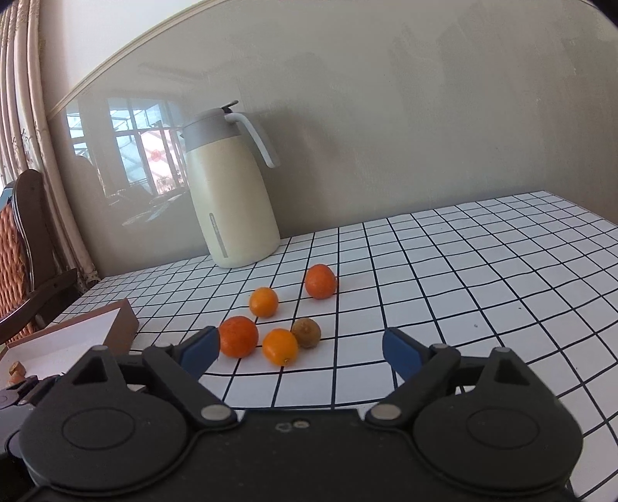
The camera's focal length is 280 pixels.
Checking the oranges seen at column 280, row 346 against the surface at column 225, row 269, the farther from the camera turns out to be the surface at column 225, row 269.
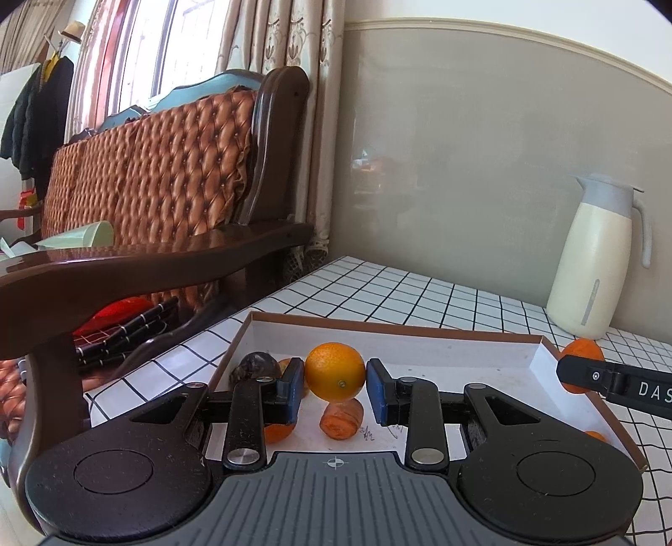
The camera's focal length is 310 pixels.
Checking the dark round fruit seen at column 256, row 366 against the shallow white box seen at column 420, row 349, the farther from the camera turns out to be the shallow white box.
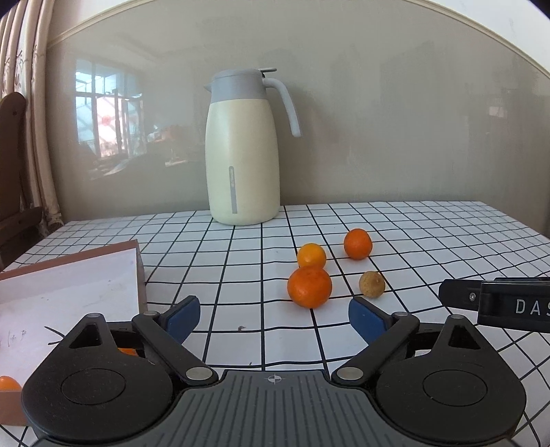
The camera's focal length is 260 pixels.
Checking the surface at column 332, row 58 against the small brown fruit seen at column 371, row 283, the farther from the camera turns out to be the surface at column 332, row 58.
